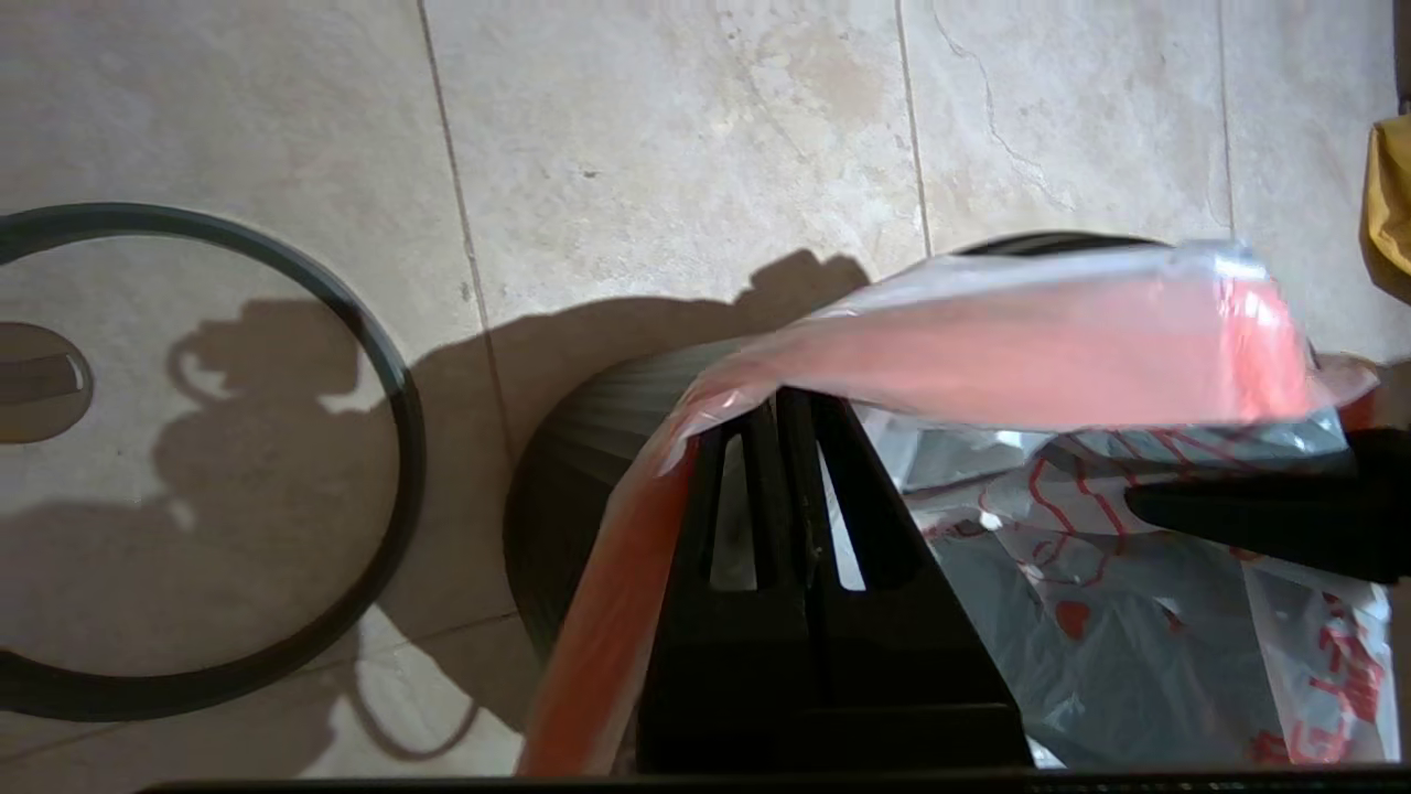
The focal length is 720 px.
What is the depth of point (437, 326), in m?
0.406
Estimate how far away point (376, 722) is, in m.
0.408
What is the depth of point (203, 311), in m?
0.368
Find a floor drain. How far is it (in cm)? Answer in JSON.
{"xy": [46, 376], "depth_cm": 34.9}
